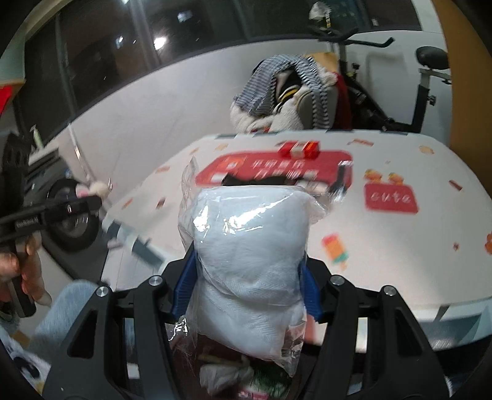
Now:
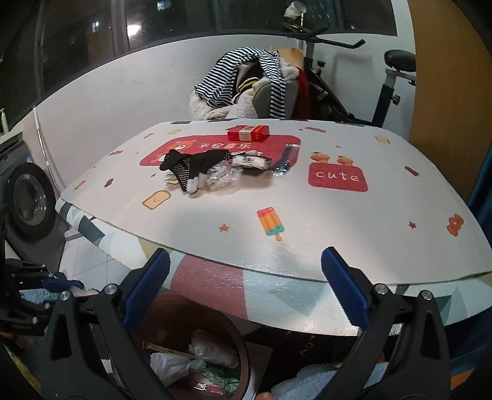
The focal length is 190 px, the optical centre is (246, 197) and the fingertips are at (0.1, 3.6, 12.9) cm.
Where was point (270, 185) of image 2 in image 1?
[331, 209]
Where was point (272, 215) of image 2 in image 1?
[337, 242]
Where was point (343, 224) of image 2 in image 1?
[399, 249]
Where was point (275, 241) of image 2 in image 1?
[341, 269]
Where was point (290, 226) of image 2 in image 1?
[354, 253]
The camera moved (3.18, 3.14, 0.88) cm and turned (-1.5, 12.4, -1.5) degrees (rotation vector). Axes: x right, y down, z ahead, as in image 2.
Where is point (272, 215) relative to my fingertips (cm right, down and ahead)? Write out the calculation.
Match in image 1: (337, 242)
Lens distortion: too large to triangulate
Depth by eye ≈ 22.4 cm
Right of the camera = (x − centre x) × depth / focal length = (272 − 246) × 22.4 / 190 = 3.1 cm
Down from the camera = (y − centre y) × depth / focal length = (215 − 197) × 22.4 / 190 = 2.1 cm
Offset = (right, down, depth) − fingertips = (3.1, 2.1, 22.4) − (0.1, 3.6, 12.9) = (3.0, -1.5, 9.5) cm
Between the fingers? no
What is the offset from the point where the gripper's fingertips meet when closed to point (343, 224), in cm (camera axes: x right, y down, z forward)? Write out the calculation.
Match in image 1: (399, 249)
Lens distortion: too large to triangulate
Depth by eye ≈ 19.5 cm
Right of the camera ≈ 11.1 cm
Down from the camera ≈ 3.1 cm
Offset = (right, down, depth) − fingertips = (11.1, 3.1, 19.5) − (0.1, 3.6, 12.9) = (11.0, -0.5, 6.6) cm
Between the fingers? no
